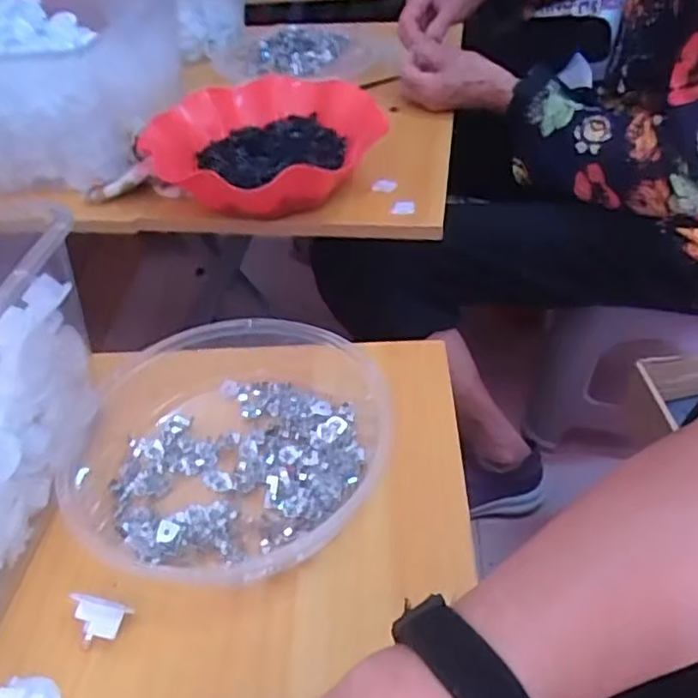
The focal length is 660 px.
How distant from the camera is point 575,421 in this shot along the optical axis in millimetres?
972

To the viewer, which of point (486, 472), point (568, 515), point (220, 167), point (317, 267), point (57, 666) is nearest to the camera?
point (568, 515)

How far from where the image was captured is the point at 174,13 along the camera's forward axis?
85.6 centimetres

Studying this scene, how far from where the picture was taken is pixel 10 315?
14.99 inches

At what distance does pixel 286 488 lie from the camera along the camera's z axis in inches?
15.26

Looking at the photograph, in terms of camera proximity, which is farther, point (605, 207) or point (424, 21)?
point (424, 21)

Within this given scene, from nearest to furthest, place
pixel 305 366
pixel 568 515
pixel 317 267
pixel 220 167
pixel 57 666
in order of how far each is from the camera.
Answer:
pixel 568 515, pixel 57 666, pixel 305 366, pixel 220 167, pixel 317 267

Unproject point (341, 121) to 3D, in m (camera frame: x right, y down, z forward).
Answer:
(-0.008, -0.235, 0.679)

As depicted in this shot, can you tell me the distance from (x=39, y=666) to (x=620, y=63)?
732 millimetres

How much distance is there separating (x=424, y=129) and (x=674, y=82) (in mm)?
264

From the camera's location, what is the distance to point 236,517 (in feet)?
1.242

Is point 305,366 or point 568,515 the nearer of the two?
point 568,515

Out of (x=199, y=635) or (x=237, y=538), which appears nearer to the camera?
(x=199, y=635)

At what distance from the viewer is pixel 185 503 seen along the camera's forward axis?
1.281 feet

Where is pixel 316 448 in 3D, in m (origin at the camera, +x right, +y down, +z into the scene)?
(-0.020, 0.061, 0.404)

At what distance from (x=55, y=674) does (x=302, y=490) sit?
0.154 m

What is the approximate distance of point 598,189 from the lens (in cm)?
69.0

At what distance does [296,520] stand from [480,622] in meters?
0.166

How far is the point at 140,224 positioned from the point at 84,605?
0.422 meters

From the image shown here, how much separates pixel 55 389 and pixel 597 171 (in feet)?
1.812

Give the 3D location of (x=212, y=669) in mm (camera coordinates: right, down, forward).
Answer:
(-68, 159, 327)

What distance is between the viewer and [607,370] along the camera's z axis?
90.7 centimetres

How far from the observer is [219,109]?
697mm
